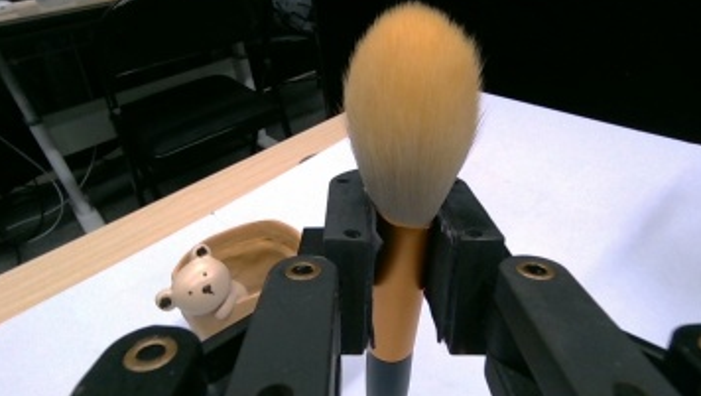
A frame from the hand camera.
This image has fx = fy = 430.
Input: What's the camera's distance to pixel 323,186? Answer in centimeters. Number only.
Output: 43.9
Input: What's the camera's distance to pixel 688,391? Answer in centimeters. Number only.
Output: 5.5
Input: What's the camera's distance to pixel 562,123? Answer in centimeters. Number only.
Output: 51.1
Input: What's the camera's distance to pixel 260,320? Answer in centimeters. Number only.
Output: 6.2
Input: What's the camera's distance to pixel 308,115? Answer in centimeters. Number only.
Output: 215.5
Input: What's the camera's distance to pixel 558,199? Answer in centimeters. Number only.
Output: 38.6
